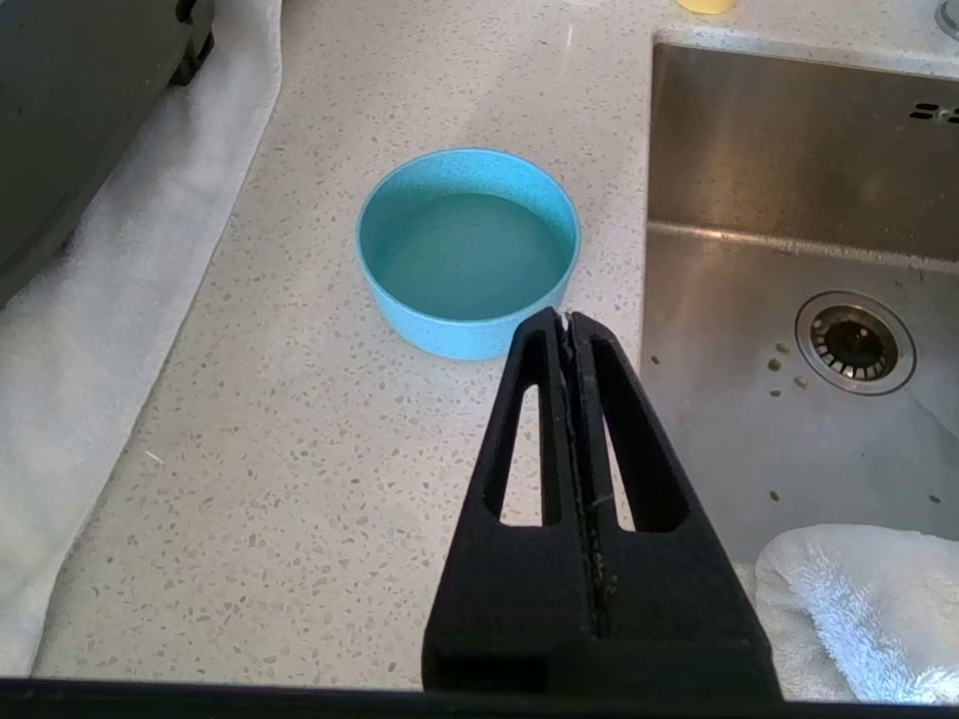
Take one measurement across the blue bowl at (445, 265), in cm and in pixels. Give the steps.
Actual span: about 11.9 cm
Endpoints: (387, 319), (544, 173)
Span in pixels = sqrt((544 - 387)^2 + (319 - 173)^2) = 214 px
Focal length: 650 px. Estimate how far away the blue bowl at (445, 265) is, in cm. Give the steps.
Distance = focal length * actual span / span in pixels = 650 * 11.9 / 214 = 36.1 cm
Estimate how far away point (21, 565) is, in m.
0.290
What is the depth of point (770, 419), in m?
0.506
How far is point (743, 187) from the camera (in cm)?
54.8
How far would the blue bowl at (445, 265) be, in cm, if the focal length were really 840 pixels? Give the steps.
Distance = focal length * actual span / span in pixels = 840 * 11.9 / 214 = 46.7 cm
